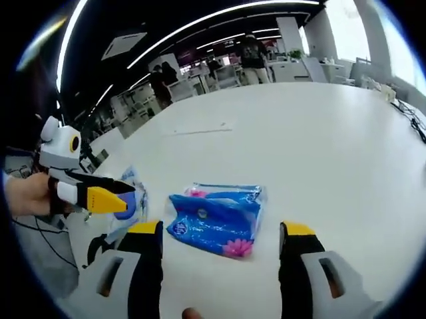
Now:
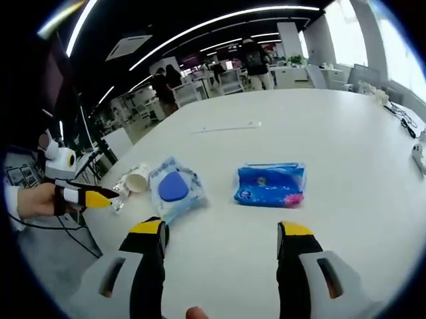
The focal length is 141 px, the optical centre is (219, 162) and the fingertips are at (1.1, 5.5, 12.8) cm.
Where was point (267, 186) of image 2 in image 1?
[208, 222]
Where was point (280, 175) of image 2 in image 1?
[227, 210]
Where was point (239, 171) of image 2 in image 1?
[171, 199]
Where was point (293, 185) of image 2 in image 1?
[245, 224]
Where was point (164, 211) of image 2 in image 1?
[111, 230]
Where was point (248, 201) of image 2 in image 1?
[182, 239]
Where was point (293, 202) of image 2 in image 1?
[236, 254]
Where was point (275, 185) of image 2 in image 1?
[220, 222]
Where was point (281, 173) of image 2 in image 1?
[229, 208]
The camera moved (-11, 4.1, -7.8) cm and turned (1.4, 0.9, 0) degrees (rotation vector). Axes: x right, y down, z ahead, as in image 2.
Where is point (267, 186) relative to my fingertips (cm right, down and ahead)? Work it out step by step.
Same point in image 1: (208, 222)
Lens distortion: small
With the camera's turn undone = (208, 222) rotated by (-1.4, -0.9, 0) degrees = (206, 226)
Parallax in x = 206 − 267 = -61 px
Pixels from centre = 206 − 219 = -13 px
Depth = (focal length × move right − pixels from centre × move ahead) / parallax = (141 × (-11) − (-13) × (-7.8)) / (-61) = (-1551 − 101.4) / (-61) = -1652.4 / (-61) = 27.1 cm
Right of the camera ≈ 9.7 cm
Down from the camera ≈ 4.9 cm
Offset = (right, down, depth) − fingertips = (9.7, 4.9, 27.1) − (1.1, 5.5, 12.8) = (8.6, -0.6, 14.3) cm
Between the fingers? no
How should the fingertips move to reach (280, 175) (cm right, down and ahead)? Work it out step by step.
Same point in image 1: (227, 210)
Lens distortion: too large to triangulate
Estimated depth ≈ 25.2 cm
Right of the camera ≈ 11.8 cm
Down from the camera ≈ 2.6 cm
Offset = (right, down, depth) − fingertips = (11.8, 2.6, 25.2) − (1.1, 5.5, 12.8) = (10.7, -2.9, 12.4) cm
Between the fingers? no
